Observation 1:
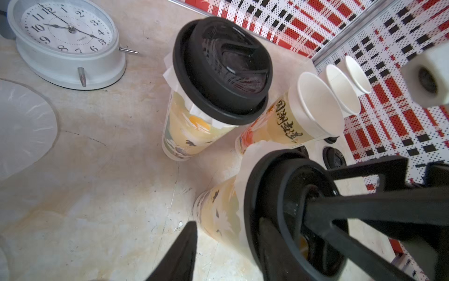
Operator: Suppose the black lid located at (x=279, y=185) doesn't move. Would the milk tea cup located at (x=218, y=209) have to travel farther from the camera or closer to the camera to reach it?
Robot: Closer
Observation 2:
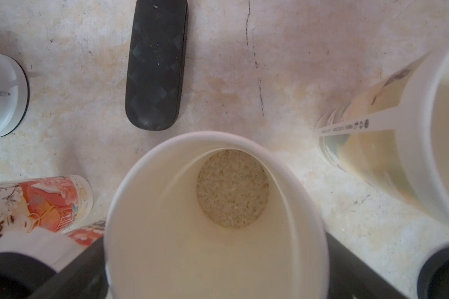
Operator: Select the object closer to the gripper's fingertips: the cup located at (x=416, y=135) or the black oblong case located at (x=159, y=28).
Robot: The cup
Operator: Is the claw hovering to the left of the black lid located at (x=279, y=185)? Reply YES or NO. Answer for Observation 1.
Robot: YES
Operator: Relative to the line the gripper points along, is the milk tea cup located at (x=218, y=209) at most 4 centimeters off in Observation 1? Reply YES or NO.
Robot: YES
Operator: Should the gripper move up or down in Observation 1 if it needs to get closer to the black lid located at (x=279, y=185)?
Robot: Up
